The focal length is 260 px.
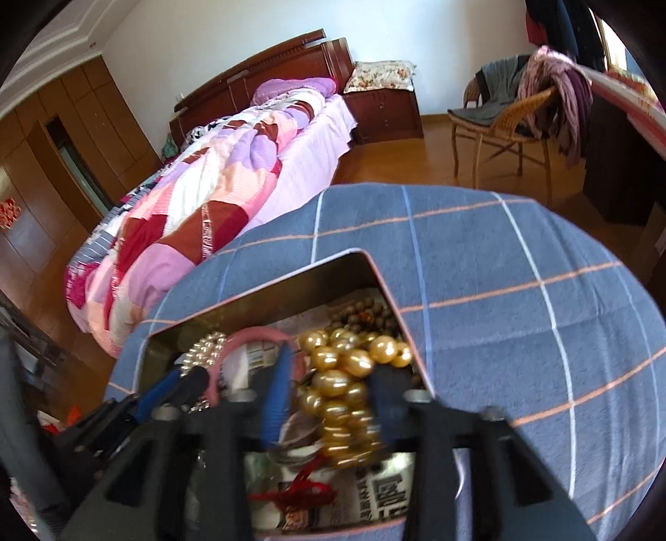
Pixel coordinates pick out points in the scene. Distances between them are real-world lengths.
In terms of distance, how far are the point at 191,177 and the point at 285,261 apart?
0.696m

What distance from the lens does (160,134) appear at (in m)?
2.339

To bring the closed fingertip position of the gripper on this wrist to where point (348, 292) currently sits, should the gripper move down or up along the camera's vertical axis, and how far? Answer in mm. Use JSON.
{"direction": "up", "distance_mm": 31}

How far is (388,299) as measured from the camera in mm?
129

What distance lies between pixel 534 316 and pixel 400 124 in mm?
1959

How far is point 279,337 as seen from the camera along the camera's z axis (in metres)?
0.181

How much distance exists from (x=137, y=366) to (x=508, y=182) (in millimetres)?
1578

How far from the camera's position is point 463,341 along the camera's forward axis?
14.0 centimetres

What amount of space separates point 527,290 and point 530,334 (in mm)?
34

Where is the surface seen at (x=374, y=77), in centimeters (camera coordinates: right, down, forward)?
(34.9, -147.3, 135.3)

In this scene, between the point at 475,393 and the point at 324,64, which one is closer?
the point at 475,393

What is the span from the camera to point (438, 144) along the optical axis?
1.505 metres

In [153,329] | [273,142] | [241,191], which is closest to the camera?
[153,329]

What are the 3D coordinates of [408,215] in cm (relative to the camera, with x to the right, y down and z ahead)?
(7.6, -6.2, 21.7)

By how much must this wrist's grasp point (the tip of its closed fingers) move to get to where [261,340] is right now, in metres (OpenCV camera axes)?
(-0.050, 0.007, 0.061)

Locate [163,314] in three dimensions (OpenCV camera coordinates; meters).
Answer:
(-0.183, 0.034, 0.246)

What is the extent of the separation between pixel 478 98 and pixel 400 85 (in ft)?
2.298

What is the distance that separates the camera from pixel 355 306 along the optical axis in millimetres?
157

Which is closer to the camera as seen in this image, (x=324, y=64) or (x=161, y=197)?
(x=161, y=197)

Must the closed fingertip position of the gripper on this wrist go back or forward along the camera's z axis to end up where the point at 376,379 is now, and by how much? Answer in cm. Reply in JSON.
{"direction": "back", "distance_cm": 3.6}

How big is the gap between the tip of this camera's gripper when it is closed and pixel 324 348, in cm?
1.6

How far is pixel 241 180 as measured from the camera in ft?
2.100

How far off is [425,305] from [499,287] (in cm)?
5.7

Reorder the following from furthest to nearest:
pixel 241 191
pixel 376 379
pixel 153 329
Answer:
pixel 241 191 > pixel 153 329 > pixel 376 379

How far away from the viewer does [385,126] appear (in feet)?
5.381

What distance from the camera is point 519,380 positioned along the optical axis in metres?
0.109

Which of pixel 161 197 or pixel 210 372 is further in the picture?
pixel 161 197
